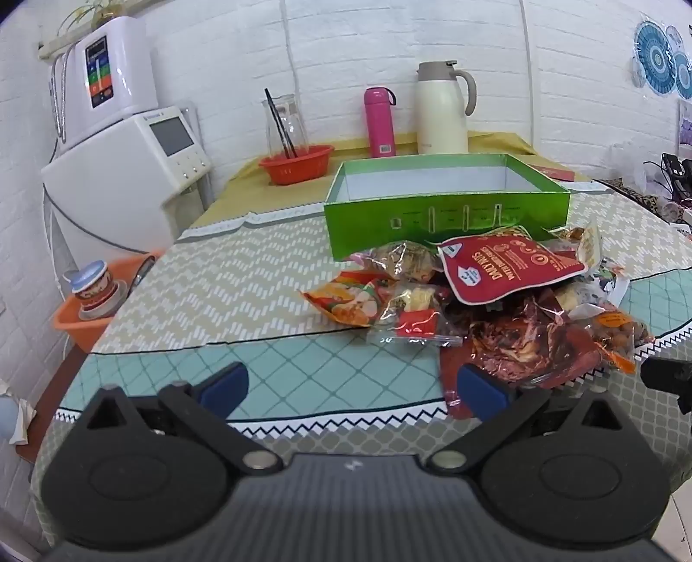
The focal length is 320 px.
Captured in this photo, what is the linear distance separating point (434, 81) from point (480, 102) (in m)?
0.202

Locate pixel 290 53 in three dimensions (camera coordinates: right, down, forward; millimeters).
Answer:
(-171, -602, 657)

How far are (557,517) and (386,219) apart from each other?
12.25 inches

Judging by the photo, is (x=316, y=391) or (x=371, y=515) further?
(x=316, y=391)

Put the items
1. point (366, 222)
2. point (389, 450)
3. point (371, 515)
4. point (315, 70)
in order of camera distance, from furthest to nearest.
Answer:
point (315, 70) > point (366, 222) > point (389, 450) > point (371, 515)

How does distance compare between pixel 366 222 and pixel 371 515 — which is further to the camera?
pixel 366 222

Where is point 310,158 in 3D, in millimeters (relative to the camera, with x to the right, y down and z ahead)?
(-101, -281, 654)

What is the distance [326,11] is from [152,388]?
88.1 cm

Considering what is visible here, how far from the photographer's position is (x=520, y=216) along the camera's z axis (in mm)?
314

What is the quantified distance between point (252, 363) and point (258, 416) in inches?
2.10

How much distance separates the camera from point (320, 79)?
0.704 meters

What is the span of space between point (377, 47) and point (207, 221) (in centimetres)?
60.6

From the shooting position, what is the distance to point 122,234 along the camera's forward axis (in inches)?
25.52

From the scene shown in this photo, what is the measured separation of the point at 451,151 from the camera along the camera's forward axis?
713mm

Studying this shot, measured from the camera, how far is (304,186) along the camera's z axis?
65.4 centimetres

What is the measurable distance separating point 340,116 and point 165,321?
2.254ft

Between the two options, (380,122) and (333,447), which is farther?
(380,122)

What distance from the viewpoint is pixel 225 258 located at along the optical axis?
0.412 m

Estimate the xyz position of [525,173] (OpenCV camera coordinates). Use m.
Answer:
(0.247, -0.168, 0.406)

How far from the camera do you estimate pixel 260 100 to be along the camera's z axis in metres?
0.723

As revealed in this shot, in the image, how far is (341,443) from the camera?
0.176 meters

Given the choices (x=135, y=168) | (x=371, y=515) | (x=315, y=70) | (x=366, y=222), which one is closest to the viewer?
(x=371, y=515)

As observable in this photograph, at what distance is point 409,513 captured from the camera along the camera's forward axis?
0.146 feet
